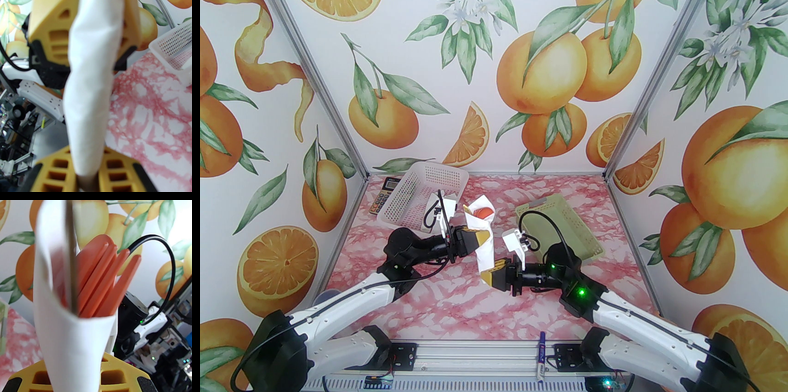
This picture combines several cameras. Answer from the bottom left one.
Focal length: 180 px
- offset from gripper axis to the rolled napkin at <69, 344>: right by 0.00 meters / up by 0.04 meters
